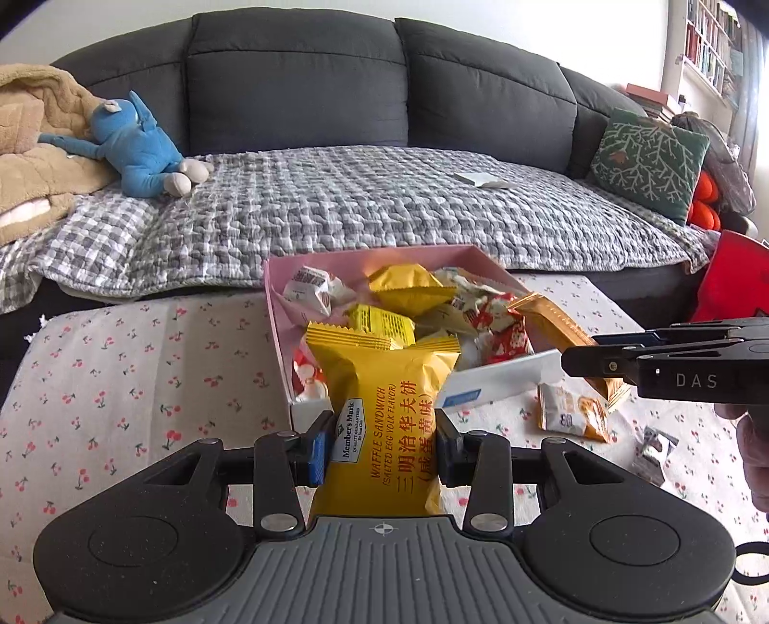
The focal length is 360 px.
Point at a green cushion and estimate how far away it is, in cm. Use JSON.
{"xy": [647, 161], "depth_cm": 81.7}
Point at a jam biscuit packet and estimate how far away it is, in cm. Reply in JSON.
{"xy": [564, 412], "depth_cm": 27.1}
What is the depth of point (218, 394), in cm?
27.1
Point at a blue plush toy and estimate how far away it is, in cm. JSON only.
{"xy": [126, 133], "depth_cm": 47.9}
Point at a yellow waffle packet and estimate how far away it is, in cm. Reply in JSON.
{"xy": [407, 289], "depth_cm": 30.3}
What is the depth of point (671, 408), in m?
0.297
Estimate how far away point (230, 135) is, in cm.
68.5
